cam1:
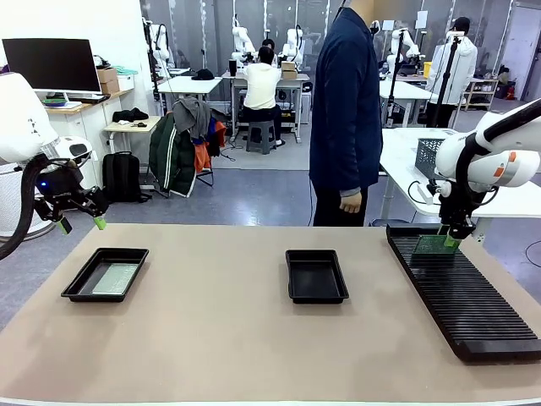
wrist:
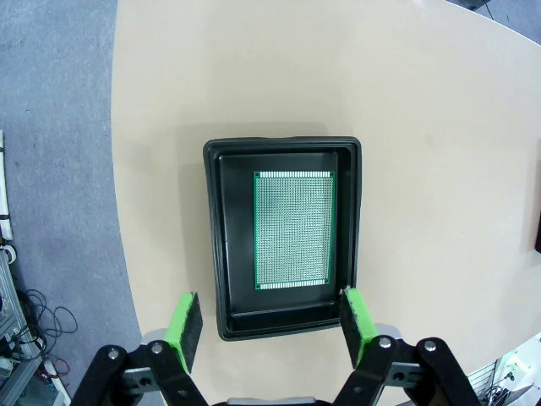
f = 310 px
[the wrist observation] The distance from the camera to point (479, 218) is 343 mm.
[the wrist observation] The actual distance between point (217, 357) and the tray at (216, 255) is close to 144 mm.
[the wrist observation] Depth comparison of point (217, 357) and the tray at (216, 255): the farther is point (217, 357).
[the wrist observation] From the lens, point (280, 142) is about 253 mm away.
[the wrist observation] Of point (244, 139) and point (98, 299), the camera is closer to point (244, 139).
